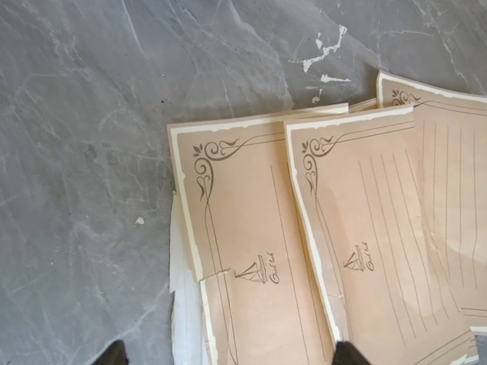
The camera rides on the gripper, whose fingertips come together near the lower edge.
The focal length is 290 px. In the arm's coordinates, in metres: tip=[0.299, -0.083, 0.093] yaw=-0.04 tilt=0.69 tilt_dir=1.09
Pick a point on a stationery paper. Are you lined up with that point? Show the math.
Stationery paper: pixel (265, 322)
Going straight down, the gripper lands at: (183, 306)
Gap right in the image ≈ 0.050 m
Gap up in the image ≈ -0.011 m
Image right, in the arm's axes = (cos(yaw), sin(yaw)) = (cos(-0.04), sin(-0.04)) = (0.999, -0.040)
Image up, in the arm's axes = (-sin(yaw), cos(yaw)) = (0.040, 0.999)
Move = gap right × image right + gap up × image up = 0.050 × (0.999, -0.040) + (-0.011) × (0.040, 0.999) = (0.050, -0.013) m
Target = tip + move = (0.299, -0.083) + (0.050, -0.013) = (0.349, -0.096) m
Length of the move = √(0.050² + (-0.013)²) = 0.052 m
Lined up (within 0.02 m)? 0.052 ≥ 0.02, so no
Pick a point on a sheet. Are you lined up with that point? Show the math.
Sheet: pixel (390, 306)
Going straight down, the gripper lands at: (183, 306)
Gap right in the image ≈ 0.141 m
Gap up in the image ≈ -0.006 m
Image right, in the arm's axes = (cos(yaw), sin(yaw)) = (cos(-0.04), sin(-0.04)) = (0.999, -0.040)
Image up, in the arm's axes = (-sin(yaw), cos(yaw)) = (0.040, 0.999)
Move = gap right × image right + gap up × image up = 0.141 × (0.999, -0.040) + (-0.006) × (0.040, 0.999) = (0.141, -0.012) m
Target = tip + move = (0.299, -0.083) + (0.141, -0.012) = (0.440, -0.095) m
Length of the move = √(0.141² + (-0.012)²) = 0.142 m
Lined up (within 0.02 m)? 0.142 ≥ 0.02, so no
